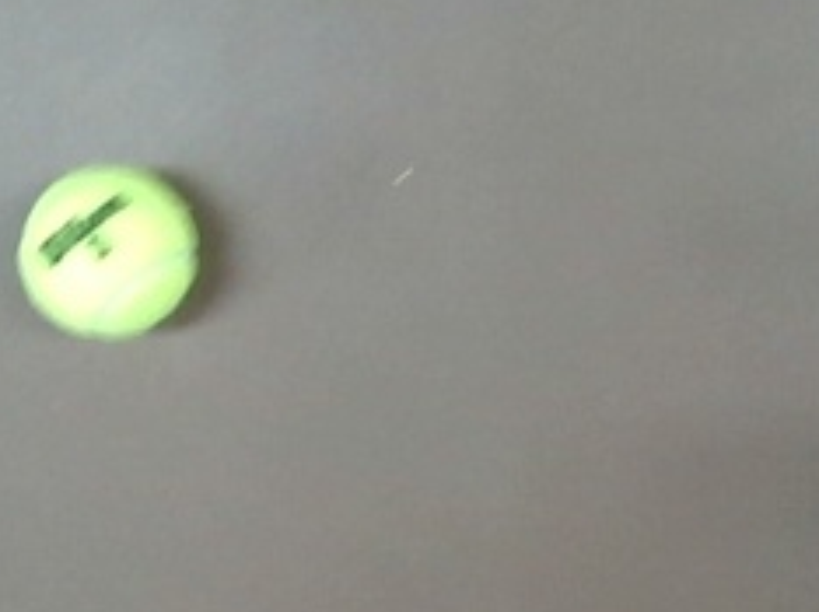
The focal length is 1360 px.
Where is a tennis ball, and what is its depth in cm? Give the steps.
Pixel: (106, 257)
Edge pixels: (19, 251), (197, 251)
Apparent size = 197 - 19 = 178 px
Real size ~ 7.0 cm
Depth = focal length * real size / apparent size = 1360 * 7.0 / 178 = 53.5 cm
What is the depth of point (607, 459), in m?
0.59
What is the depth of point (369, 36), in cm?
56.4
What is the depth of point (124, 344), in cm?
59.7
